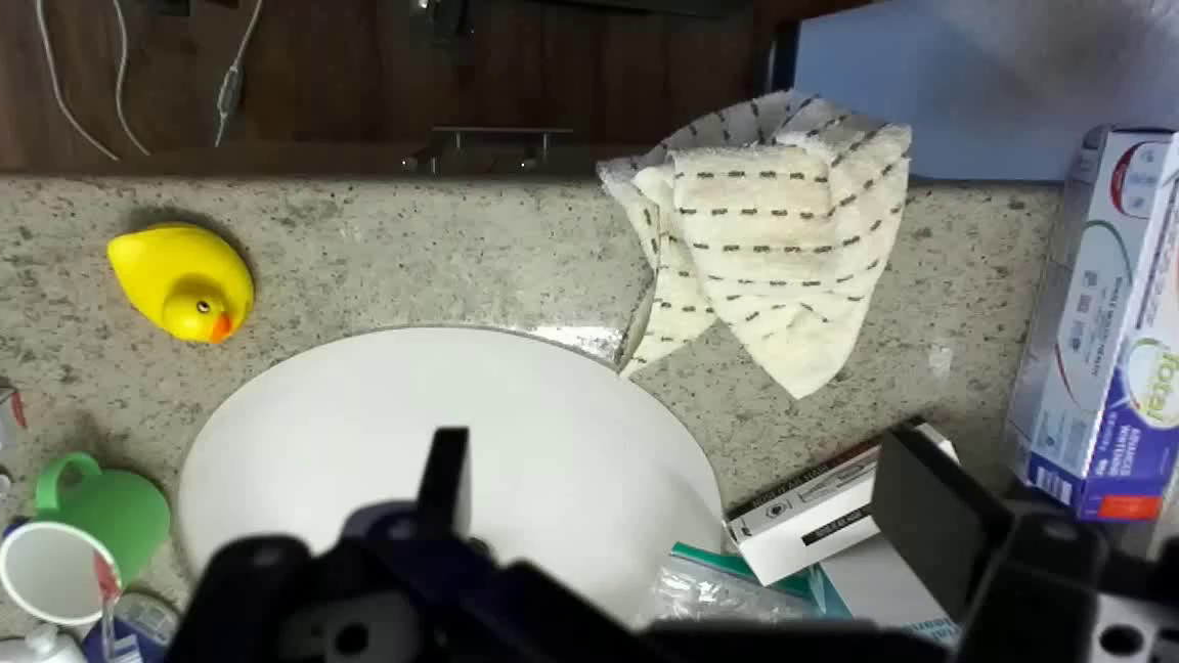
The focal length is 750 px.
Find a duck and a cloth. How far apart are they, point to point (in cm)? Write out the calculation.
Duck: pixel (180, 269), depth: about 46.9 cm
Cloth: pixel (762, 201), depth: about 46.0 cm
Offset in the image plane: about 36.3 cm
Depth offset = 46.9 - 46.0 = 0.9 cm
Straight-line distance = sqrt(offset in the image plane^2 + depth offset^2) = sqrt(36.3^2 + 0.9^2) = 36.3 cm
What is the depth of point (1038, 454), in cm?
49.7
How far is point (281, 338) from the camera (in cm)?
52.3
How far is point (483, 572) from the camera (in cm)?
9.7
